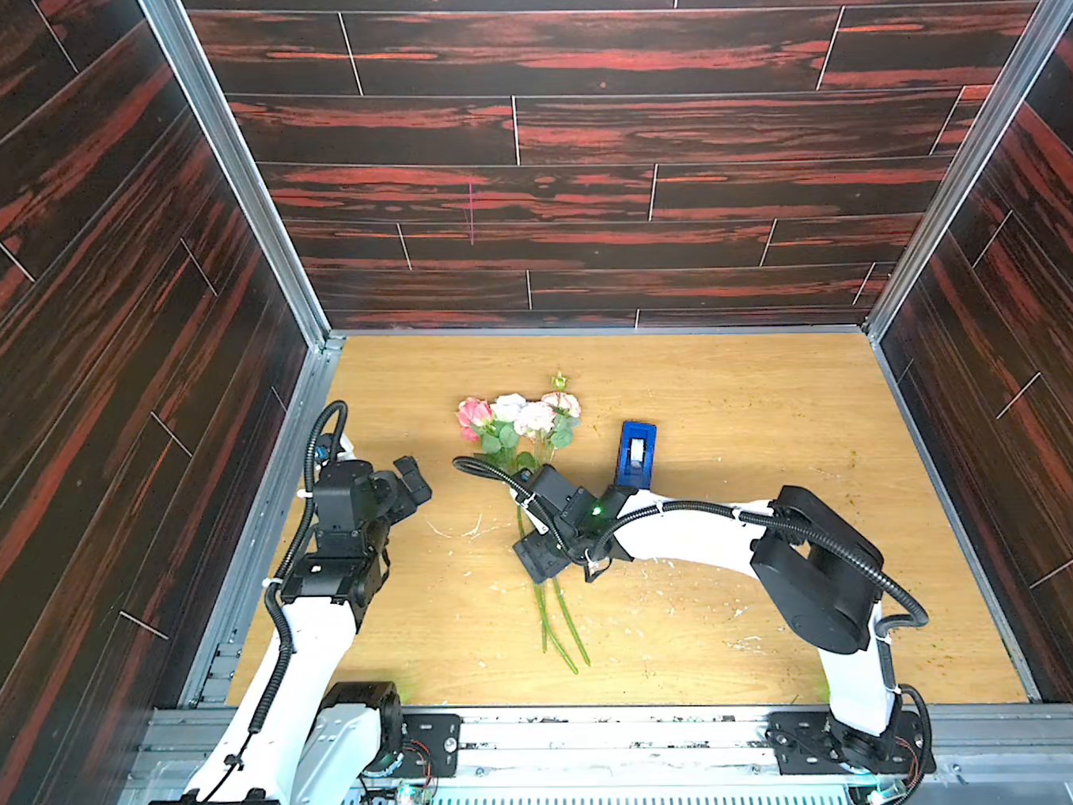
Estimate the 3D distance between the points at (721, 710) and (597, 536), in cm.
35.4
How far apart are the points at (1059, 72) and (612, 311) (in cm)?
76.2
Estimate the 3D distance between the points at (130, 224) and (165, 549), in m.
0.440
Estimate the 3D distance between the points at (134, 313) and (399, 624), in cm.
55.0
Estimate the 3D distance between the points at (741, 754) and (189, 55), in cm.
120.4
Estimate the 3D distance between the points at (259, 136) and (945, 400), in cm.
123.5
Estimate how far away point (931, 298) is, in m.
1.071
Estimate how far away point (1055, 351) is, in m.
0.784
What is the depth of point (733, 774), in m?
0.733
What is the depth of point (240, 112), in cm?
89.5
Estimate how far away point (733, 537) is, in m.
0.534
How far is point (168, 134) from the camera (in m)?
0.807
